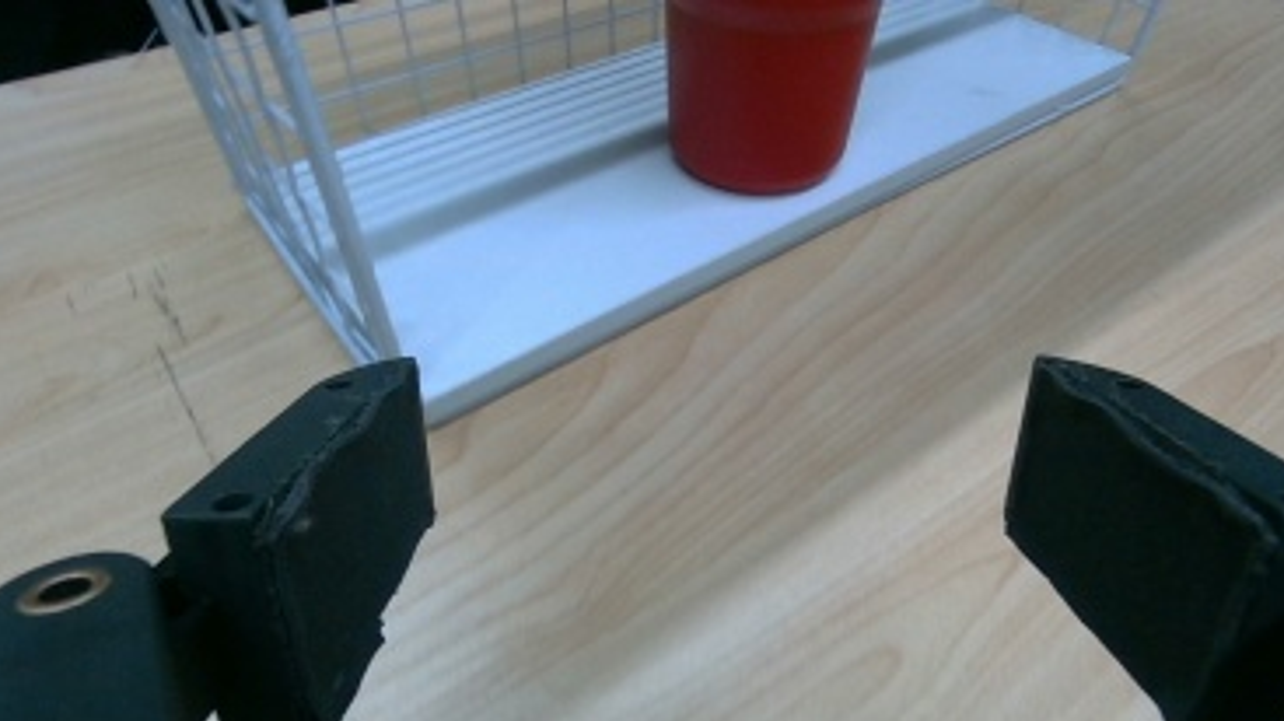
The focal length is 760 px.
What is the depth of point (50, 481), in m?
0.235
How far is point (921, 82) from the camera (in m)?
0.373
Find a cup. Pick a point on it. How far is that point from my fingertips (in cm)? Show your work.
Where the fingertips would meet: at (736, 433), depth ≈ 11.2 cm
Cup: at (767, 89), depth ≈ 27.8 cm
Forward = object depth − fingertip depth = 27.8 − 11.2 = 16.6 cm
Right of the fingertips ≈ 2.7 cm
Down from the fingertips ≈ -12.4 cm
Distance = √(forward² + right² + down²) = √(16.6² + 2.7² + (-12.4)²) = 20.9 cm
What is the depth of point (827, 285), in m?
0.290
